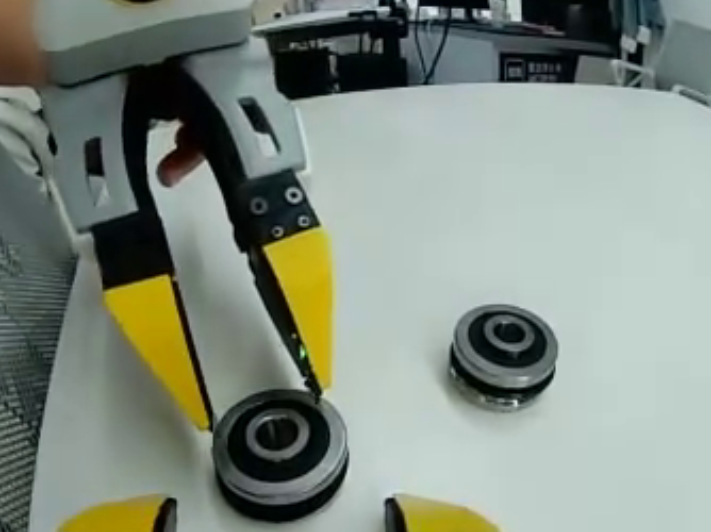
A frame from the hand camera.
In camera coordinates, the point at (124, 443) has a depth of 141 millimeters.
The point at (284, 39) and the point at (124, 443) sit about 706 millimeters from each other.
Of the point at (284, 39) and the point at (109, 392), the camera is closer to the point at (109, 392).
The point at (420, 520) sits 87 millimeters from the camera.
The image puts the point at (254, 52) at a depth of 150 millimeters.
